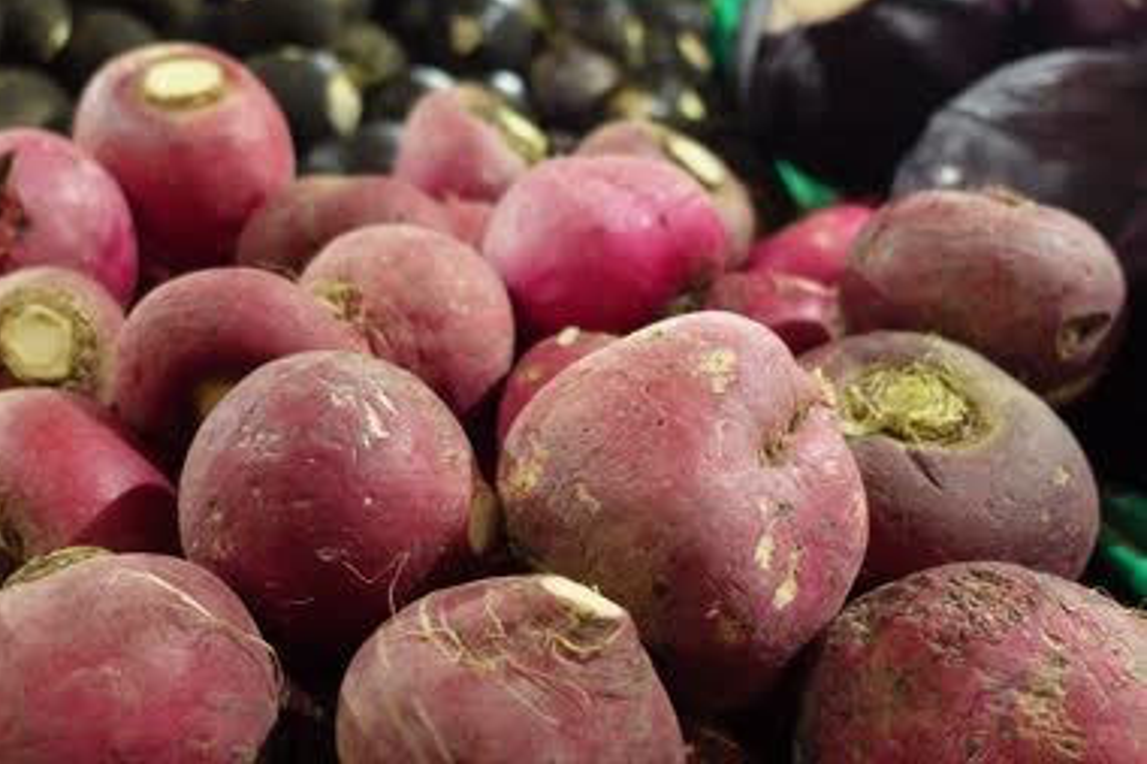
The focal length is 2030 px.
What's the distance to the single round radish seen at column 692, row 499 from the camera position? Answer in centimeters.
about 50.8 cm
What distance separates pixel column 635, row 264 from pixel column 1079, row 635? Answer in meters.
about 0.207 m
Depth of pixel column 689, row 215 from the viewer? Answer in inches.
about 26.5 in
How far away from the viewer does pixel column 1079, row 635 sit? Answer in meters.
about 0.508 m
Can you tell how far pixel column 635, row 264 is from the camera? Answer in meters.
about 0.661 m
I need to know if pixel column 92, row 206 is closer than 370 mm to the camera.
no
